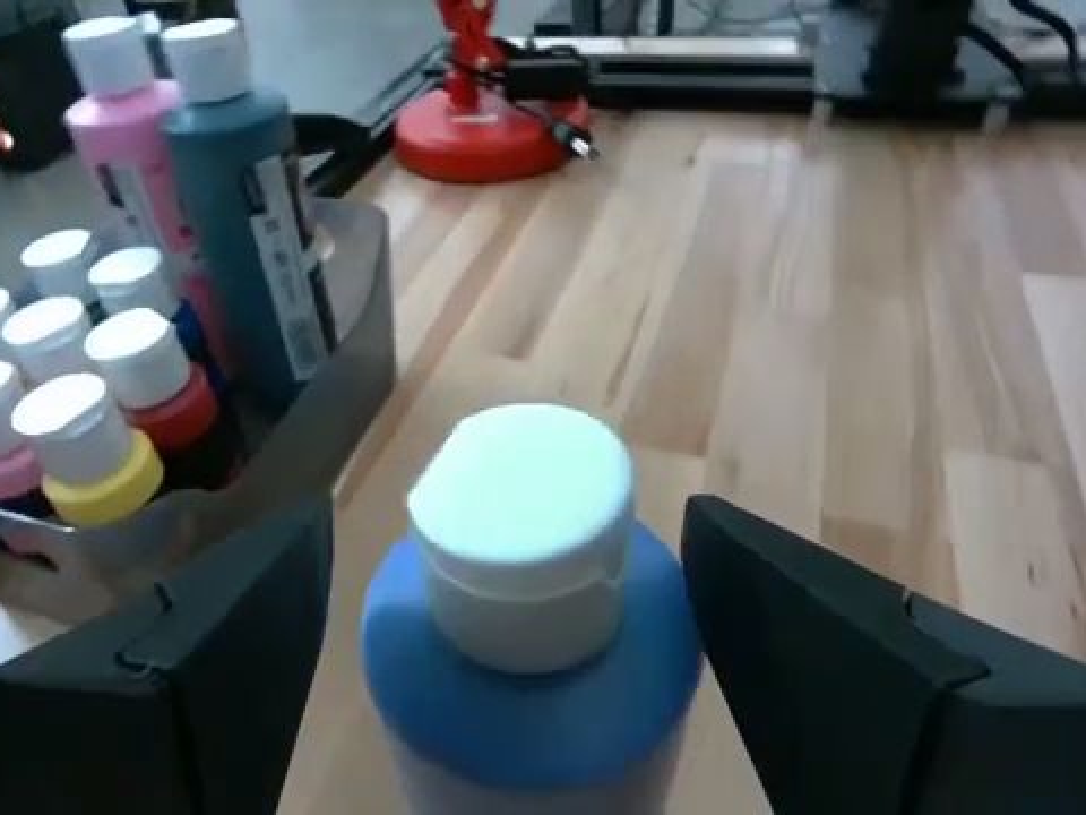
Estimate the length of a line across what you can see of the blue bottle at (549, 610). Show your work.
Actual span ~ 4.6 cm
Endpoints: (365, 610), (688, 610)
Span in pixels = 688 - 365 = 323 px
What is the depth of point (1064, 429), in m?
0.294
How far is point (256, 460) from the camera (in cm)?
25.1
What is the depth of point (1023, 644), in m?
0.064
